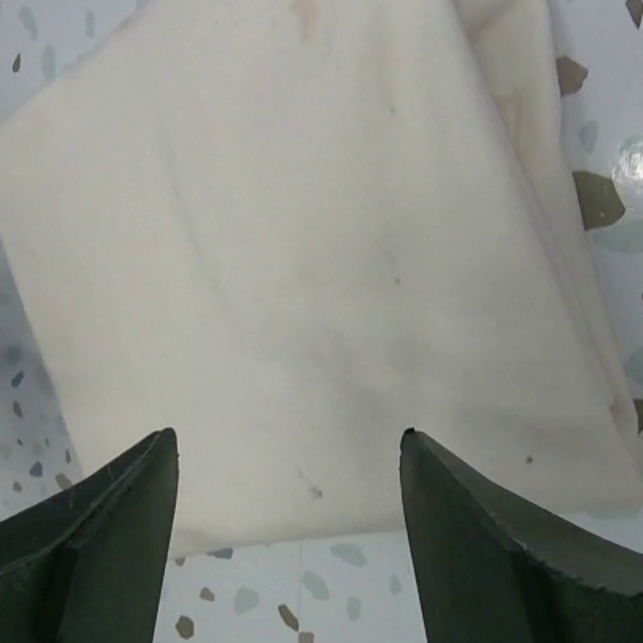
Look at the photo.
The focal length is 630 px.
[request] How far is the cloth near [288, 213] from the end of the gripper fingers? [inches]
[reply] Roughly 4.1 in
